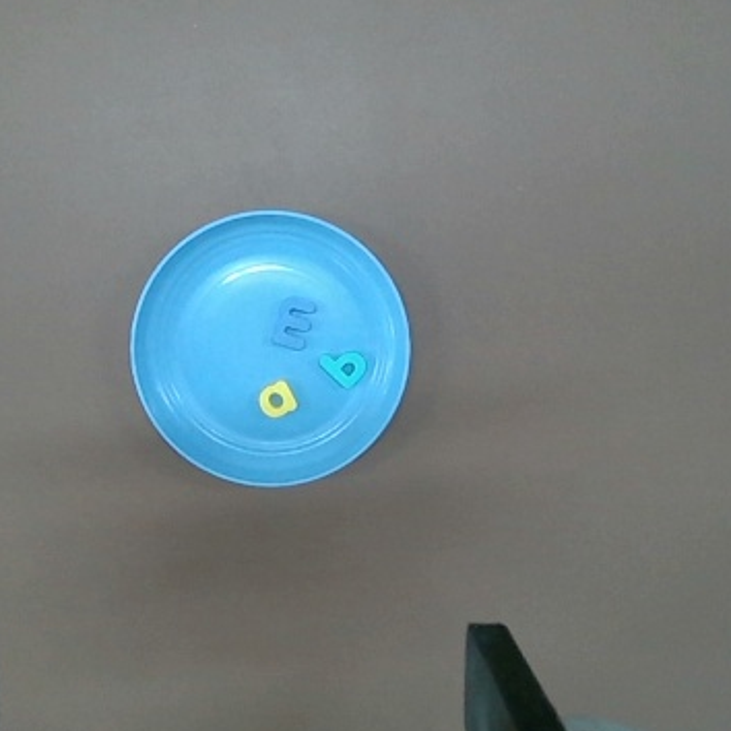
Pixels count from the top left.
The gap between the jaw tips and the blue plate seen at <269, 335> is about seventeen inches.
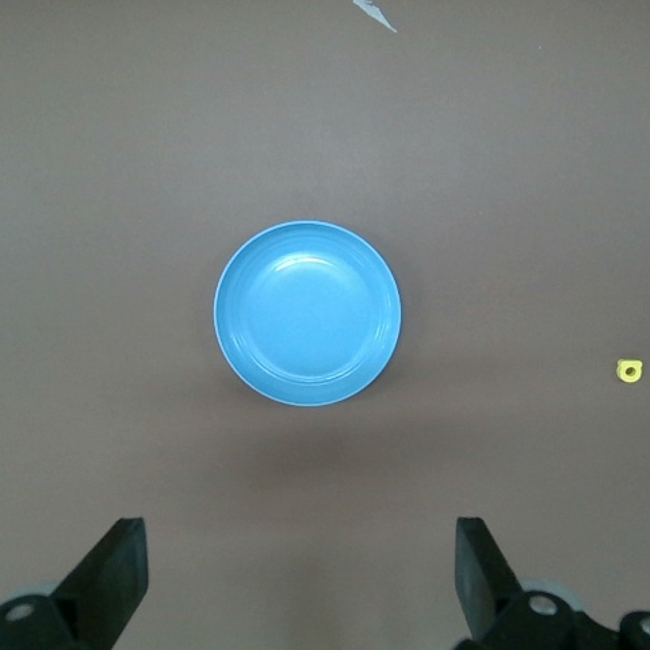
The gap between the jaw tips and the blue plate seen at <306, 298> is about sixteen inches.
